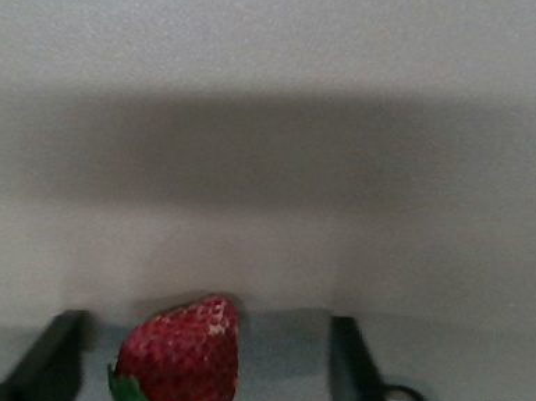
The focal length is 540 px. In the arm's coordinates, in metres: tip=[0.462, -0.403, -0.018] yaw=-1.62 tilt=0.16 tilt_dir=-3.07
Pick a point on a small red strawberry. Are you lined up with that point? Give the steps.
Small red strawberry: pixel (173, 378)
Where the gripper would land: (204, 338)
Offset right in the image ≈ -0.005 m
Offset up in the image ≈ 0.014 m (measured in the arm's xy plane; from this camera angle, the point appears below the landing spot)
Image right, in the arm's axes = (cos(yaw), sin(yaw)) = (cos(-1.62), sin(-1.62)) = (-0.049, -0.999)
Image up, in the arm's axes = (-sin(yaw), cos(yaw)) = (0.999, -0.049)
Move = offset right × image right + offset up × image up = -0.005 × (-0.049, -0.999) + 0.014 × (0.999, -0.049) = (0.014, 0.004) m
New position = tip + move = (0.462, -0.403) + (0.014, 0.004) = (0.476, -0.399) m
Distance to move = √(0.014² + 0.004²) = 0.015 m
Lined up (within 0.02 m)? 0.015 < 0.02, so yes
